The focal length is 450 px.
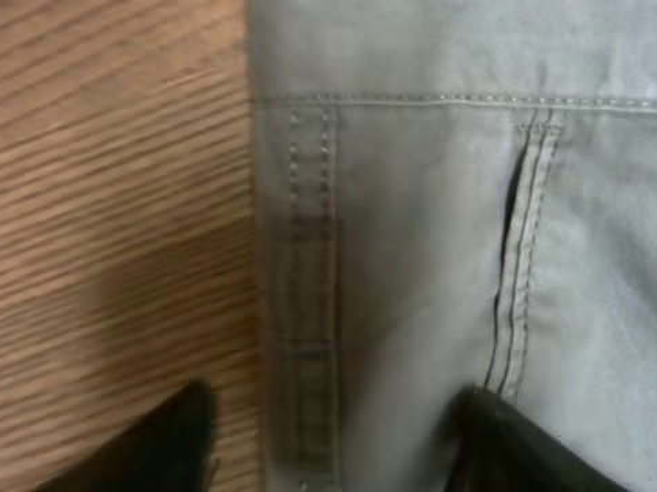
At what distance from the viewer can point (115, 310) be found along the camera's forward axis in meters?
0.119

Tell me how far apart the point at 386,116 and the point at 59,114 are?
86 mm

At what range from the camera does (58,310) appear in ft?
0.393

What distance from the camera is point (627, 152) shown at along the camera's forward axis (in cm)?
9.8

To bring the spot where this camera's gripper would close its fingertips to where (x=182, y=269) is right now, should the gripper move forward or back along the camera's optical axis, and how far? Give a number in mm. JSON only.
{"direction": "forward", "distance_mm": 22}

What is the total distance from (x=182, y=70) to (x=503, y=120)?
8.1 cm

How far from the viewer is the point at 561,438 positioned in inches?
3.96

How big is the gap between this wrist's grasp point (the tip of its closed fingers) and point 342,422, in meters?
0.011

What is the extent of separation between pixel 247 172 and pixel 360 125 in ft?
0.108

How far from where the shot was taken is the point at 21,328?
0.120m

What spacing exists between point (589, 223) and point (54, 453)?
14.8 cm

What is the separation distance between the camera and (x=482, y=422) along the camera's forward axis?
0.083m

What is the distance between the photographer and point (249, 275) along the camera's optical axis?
11.6cm

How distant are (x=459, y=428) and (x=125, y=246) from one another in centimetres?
9.5

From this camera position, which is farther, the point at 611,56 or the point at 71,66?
the point at 71,66

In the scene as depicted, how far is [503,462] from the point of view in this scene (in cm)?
7.3

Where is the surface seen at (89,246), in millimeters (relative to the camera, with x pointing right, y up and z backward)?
(-63, 0, -119)

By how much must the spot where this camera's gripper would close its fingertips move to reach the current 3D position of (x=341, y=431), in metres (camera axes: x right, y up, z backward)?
(0.001, -0.009, -0.009)

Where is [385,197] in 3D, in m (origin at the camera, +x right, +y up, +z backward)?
(0.013, 0.011, -0.101)

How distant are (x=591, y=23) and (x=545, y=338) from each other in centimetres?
7.3

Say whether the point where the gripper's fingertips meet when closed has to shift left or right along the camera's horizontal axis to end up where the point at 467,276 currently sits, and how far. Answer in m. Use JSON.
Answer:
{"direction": "right", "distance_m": 0.029}

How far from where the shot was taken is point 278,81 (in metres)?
0.107

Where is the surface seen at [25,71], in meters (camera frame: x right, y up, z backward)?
(-0.080, 0.046, -0.119)
